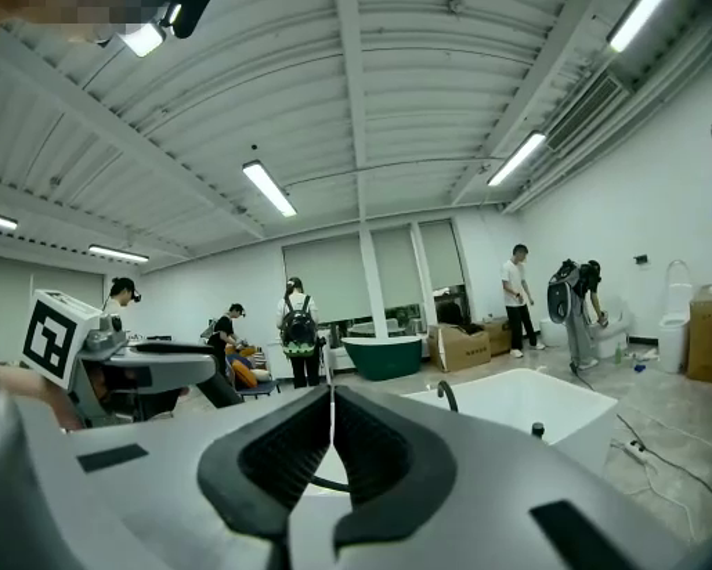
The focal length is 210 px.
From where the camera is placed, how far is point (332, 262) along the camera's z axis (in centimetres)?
374.9

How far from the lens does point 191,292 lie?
11.622ft

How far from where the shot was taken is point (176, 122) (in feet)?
3.475

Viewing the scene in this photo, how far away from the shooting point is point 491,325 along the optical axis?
2.879 m

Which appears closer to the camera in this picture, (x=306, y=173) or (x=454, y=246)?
(x=306, y=173)

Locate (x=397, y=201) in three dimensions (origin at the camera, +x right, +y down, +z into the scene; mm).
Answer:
(730, -1436, 3451)

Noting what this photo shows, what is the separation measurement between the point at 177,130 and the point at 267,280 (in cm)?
275.0

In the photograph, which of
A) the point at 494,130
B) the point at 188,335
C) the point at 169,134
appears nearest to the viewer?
the point at 169,134

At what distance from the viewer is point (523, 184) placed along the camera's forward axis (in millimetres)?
3127

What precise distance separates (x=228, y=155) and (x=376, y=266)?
2.812 meters

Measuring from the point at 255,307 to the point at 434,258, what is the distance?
3.407 meters

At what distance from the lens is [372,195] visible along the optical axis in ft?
10.271

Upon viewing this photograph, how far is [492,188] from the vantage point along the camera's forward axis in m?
3.271

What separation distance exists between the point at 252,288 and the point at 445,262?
3595 mm

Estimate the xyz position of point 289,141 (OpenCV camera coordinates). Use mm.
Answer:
(-622, -1390, 1719)

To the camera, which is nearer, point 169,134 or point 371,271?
point 169,134

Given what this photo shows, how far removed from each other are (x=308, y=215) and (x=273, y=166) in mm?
1370

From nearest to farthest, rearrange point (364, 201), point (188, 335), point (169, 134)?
1. point (169, 134)
2. point (364, 201)
3. point (188, 335)

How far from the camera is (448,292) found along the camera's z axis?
3.708 metres

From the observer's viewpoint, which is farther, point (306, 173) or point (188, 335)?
point (188, 335)

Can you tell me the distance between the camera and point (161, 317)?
349.5cm

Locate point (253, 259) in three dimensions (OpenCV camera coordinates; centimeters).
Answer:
(-190.7, -47.5, 362.0)

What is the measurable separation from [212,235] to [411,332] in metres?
4.037
